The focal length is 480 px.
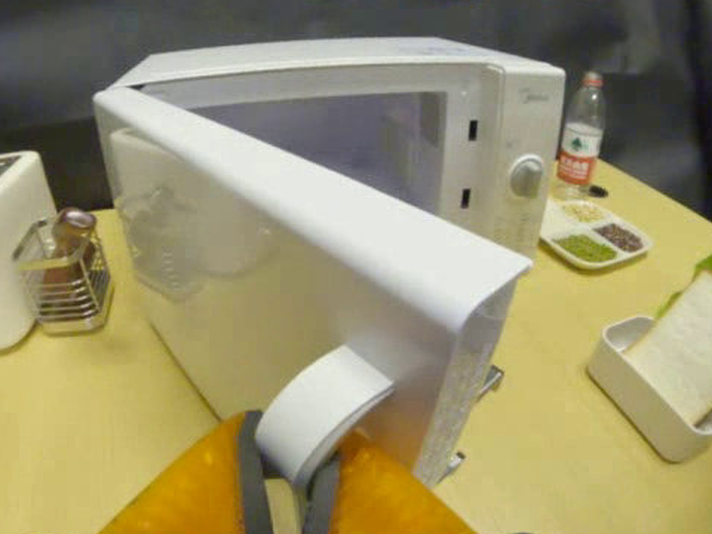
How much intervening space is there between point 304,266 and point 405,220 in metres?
0.03

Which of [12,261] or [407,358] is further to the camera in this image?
[12,261]

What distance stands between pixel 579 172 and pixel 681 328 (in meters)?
0.43

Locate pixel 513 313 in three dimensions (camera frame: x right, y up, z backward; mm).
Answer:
(172, -60, -495)

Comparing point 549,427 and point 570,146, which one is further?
point 570,146

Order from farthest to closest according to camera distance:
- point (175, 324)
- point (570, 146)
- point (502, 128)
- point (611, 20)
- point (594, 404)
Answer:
point (611, 20), point (570, 146), point (502, 128), point (594, 404), point (175, 324)

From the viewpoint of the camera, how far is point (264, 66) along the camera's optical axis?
1.200ft

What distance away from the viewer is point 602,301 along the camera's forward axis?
1.679 ft

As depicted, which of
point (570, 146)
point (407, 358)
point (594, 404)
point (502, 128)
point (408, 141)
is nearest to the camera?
point (407, 358)

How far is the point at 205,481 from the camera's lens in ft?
0.33

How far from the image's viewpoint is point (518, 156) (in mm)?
462

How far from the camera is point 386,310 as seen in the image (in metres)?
0.12

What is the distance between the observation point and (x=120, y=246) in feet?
1.92

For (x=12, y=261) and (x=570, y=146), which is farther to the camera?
(x=570, y=146)

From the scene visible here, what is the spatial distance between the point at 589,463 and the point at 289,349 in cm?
30.9

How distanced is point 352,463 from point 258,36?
0.72 m

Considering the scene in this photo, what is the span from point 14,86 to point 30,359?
0.47 meters

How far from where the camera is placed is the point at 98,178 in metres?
0.65

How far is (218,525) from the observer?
0.08 metres

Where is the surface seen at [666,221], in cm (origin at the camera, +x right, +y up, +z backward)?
(54.3, 7.0, -69.0)

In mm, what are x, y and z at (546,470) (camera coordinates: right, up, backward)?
(155, -183, -322)

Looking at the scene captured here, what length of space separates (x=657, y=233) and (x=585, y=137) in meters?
0.21

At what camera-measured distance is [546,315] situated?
0.49 meters
